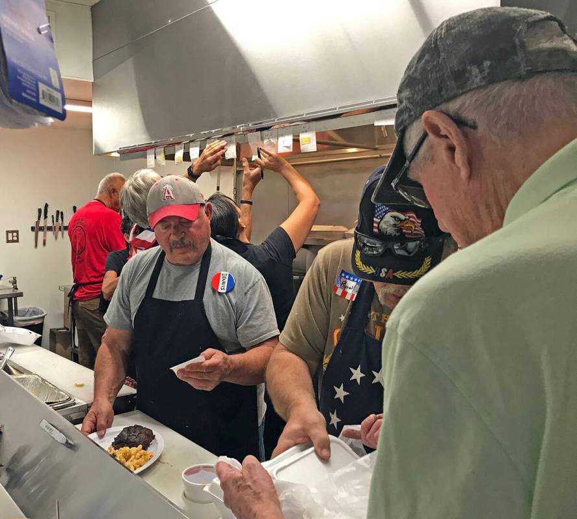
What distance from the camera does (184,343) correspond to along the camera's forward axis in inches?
79.2

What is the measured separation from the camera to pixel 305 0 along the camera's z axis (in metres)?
2.27

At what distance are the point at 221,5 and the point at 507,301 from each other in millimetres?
2618

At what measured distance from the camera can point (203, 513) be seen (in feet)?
4.13

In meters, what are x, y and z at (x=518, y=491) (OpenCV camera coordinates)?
(0.20, 0.20, 0.44)

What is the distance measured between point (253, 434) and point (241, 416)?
0.33 feet

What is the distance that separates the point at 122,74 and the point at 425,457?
11.1 feet

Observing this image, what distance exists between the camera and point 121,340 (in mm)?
2201

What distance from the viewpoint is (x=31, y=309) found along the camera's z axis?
5977mm

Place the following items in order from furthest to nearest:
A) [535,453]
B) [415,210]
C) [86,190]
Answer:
[86,190]
[415,210]
[535,453]

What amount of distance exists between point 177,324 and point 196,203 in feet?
1.61

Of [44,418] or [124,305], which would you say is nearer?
[44,418]

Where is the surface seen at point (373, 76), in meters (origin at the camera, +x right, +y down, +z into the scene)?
(0.34, -0.73, 2.05)

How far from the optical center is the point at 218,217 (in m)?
2.49

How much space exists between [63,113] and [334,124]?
157 centimetres

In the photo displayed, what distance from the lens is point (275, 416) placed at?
235 cm

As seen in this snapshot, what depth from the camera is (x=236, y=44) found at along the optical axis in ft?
8.44

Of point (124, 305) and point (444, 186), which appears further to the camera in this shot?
point (124, 305)

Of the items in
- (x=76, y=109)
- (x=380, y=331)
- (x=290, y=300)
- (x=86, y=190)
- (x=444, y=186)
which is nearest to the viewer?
(x=444, y=186)

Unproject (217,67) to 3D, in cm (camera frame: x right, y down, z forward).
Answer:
(-37, -100, 266)

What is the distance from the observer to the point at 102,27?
3.54 meters

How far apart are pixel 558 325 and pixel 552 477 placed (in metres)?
0.13

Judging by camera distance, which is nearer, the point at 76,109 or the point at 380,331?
the point at 380,331
